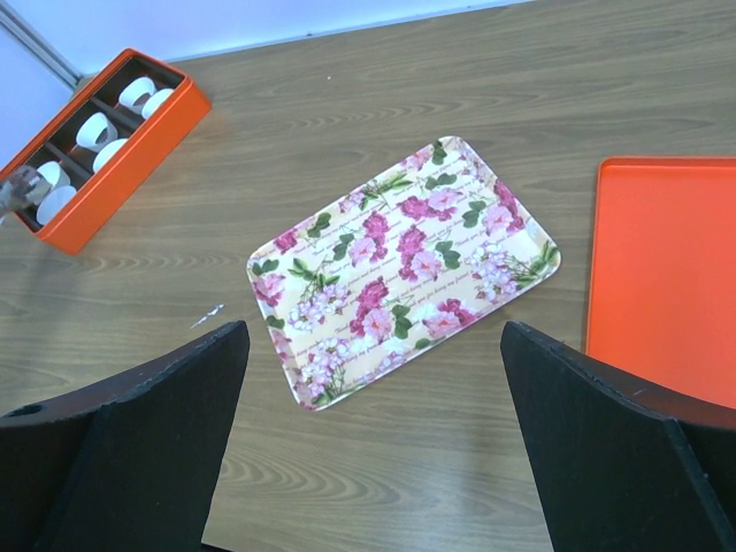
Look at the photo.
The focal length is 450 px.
Would the spot at (150, 372) be farther from the viewpoint than the spot at (275, 269)?
1) Yes
2) No
Answer: 2) No
How far off is the spot at (236, 308) from whoever took this picture?
1) 532 mm
2) 297 mm
3) 166 mm
Answer: 1) 532 mm
whats closer to the camera the spot at (202, 418) or the spot at (297, 53)
1) the spot at (297, 53)
2) the spot at (202, 418)
Answer: 2) the spot at (202, 418)
Which one is farther, camera-wise: the spot at (582, 209) or the spot at (639, 324)?
1) the spot at (639, 324)
2) the spot at (582, 209)
Answer: 2) the spot at (582, 209)
